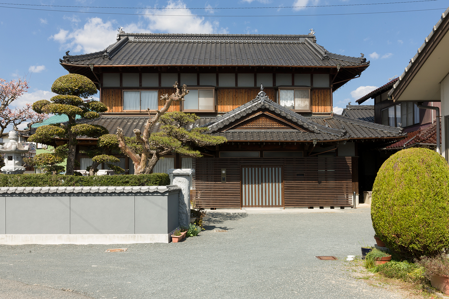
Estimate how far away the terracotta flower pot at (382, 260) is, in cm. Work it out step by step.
Edges: (374, 262), (391, 258)
Physical span ≈ 31.2 cm
Span in pixels = √((391 - 374)² + (262 - 258)²) = 17 px
Focal length ≈ 300 px
Depth = focal length · physical span / span in pixels = 300 · 31.2 / 17 = 550.6 cm
